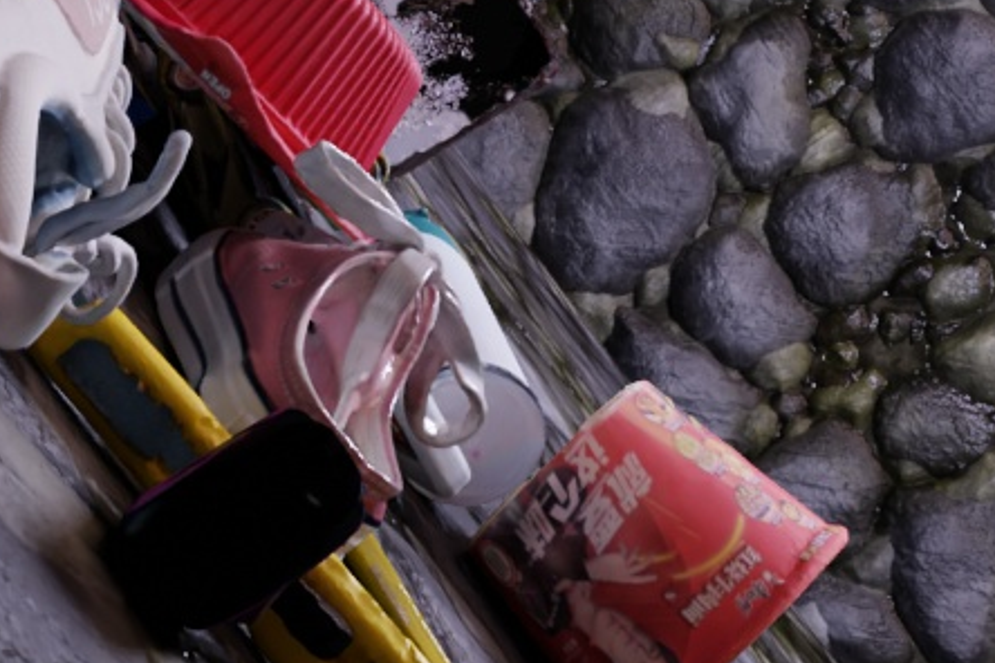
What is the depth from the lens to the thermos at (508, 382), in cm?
98.5
